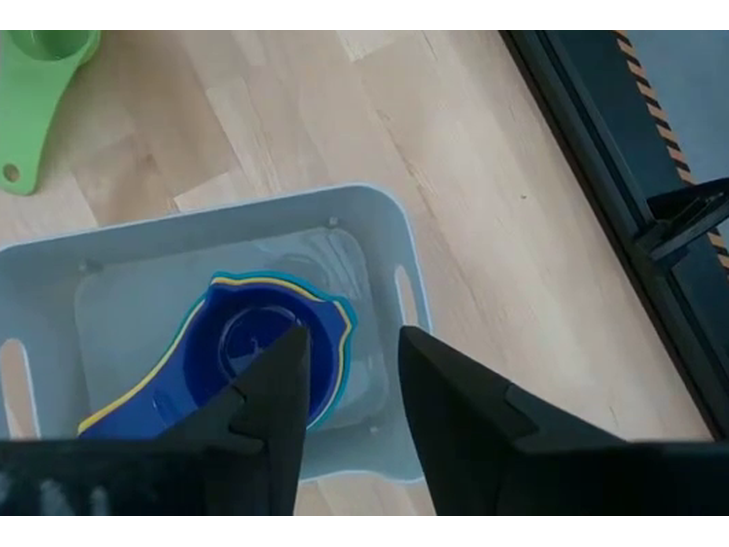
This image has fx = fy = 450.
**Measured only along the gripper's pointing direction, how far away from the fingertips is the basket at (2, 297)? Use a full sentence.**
The fingertips would come level with the basket at (2, 297) after a forward move of 87 millimeters.

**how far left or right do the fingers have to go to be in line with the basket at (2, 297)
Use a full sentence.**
Taken left-right from the claw, the basket at (2, 297) is located 154 millimeters left.

